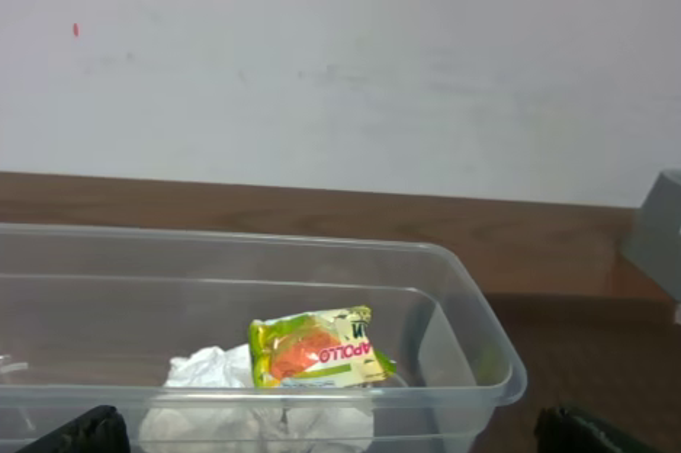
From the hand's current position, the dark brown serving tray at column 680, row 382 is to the right.
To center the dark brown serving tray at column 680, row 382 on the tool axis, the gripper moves 10.8 in to the right and 6.8 in down.
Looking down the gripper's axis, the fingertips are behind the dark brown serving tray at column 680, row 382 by 8.5 in.
